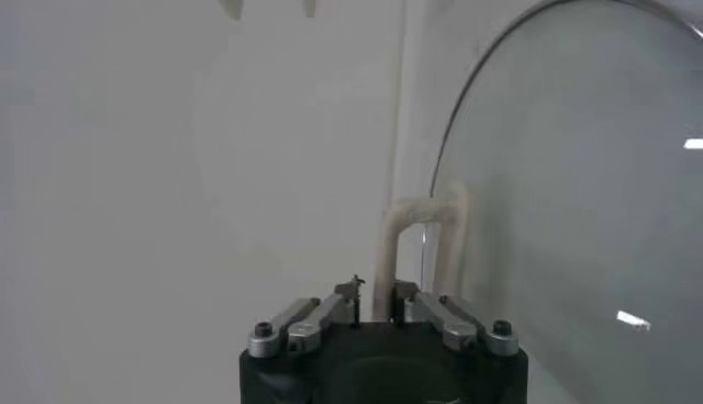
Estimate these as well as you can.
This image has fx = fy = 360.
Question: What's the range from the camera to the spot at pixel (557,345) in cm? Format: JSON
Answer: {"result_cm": 17.3}

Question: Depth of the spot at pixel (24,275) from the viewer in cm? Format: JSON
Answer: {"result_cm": 50.0}

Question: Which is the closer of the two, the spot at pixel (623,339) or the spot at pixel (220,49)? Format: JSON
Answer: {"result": "spot at pixel (623,339)"}

